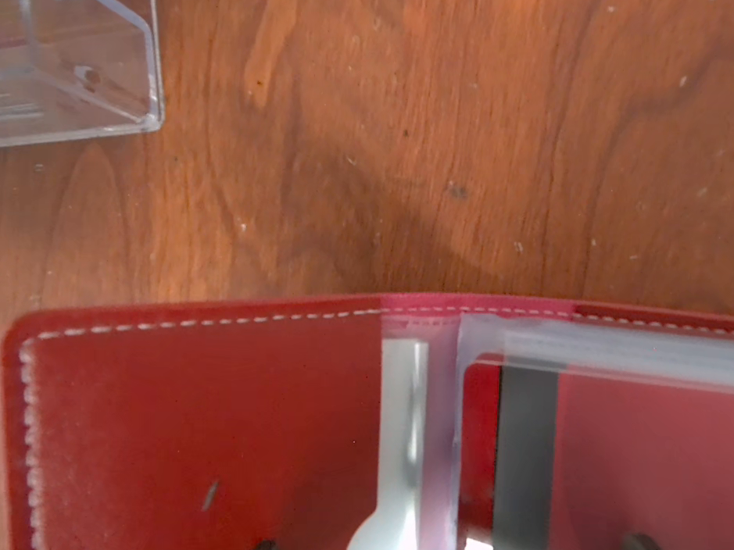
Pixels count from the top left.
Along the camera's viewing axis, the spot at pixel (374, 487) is 10.9 cm out.
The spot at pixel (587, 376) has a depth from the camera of 9.0 cm.
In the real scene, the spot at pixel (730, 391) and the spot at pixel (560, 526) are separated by 3.9 cm, point to point.
